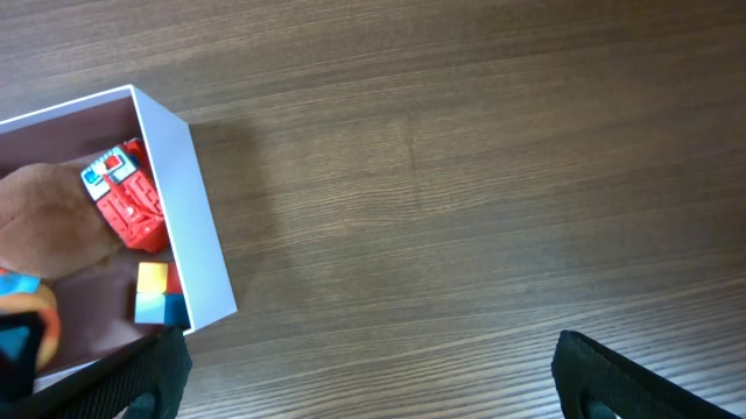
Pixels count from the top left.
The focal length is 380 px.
Left or right: which way must the jaws travel to line up with the colour cube located at (159,297)?
left
How far must the end effector move forward until its tips are level with the colour cube located at (159,297)? (Unit: mm)
173 mm
